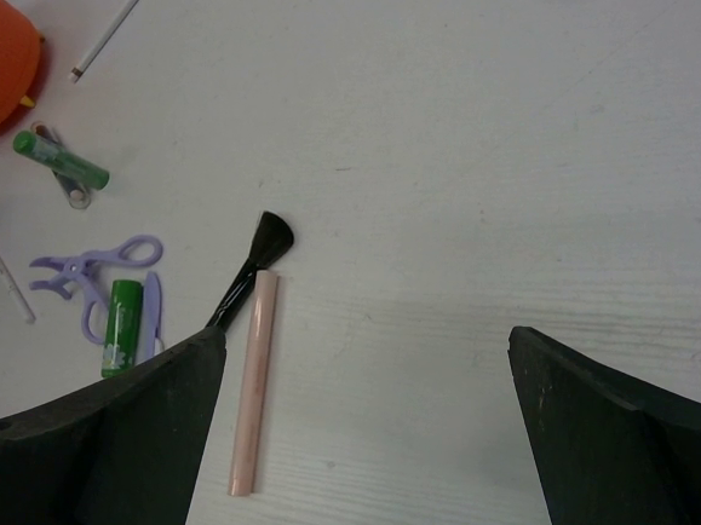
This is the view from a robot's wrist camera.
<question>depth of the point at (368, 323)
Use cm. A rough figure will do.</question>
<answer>27 cm</answer>
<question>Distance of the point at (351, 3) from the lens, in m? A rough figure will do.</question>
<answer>0.34 m</answer>
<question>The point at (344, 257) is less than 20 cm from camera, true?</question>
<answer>no</answer>
